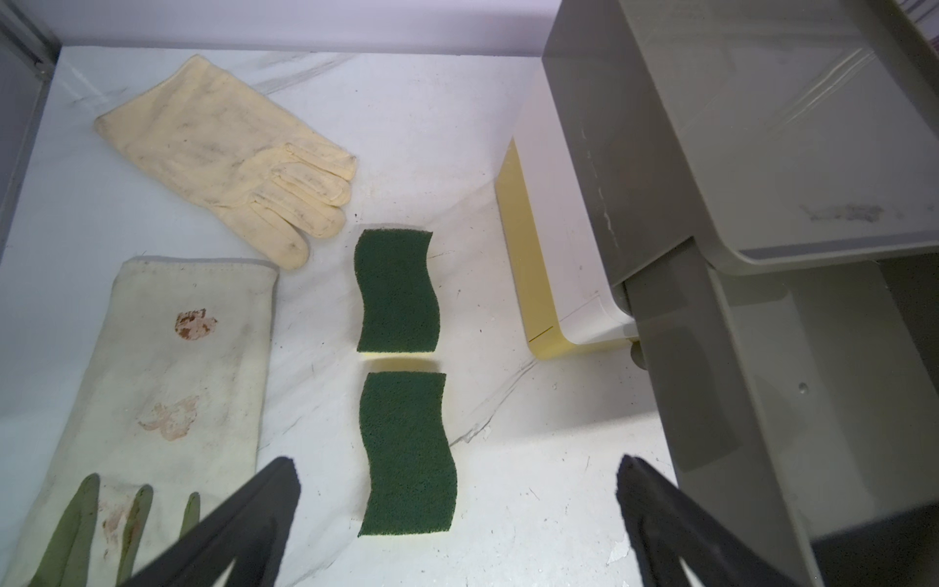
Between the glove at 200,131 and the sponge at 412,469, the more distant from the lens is the glove.
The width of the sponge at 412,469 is 0.065 meters.
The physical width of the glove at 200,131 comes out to 0.135 meters.
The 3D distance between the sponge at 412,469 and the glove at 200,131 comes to 0.381 meters.
